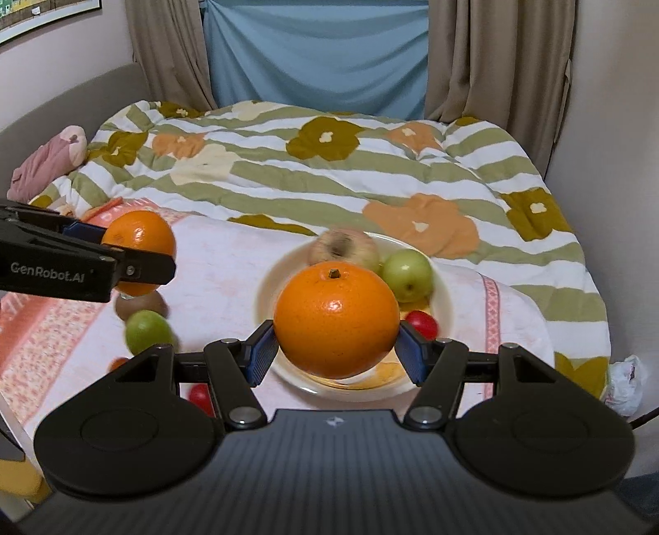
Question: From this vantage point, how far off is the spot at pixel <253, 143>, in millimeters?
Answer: 1011

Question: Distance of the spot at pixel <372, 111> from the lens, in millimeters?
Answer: 1407

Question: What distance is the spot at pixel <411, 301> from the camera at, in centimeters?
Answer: 30

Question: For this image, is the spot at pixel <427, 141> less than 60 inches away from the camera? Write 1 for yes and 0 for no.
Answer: 1

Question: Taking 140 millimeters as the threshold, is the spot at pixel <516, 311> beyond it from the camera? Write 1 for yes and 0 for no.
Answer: 1

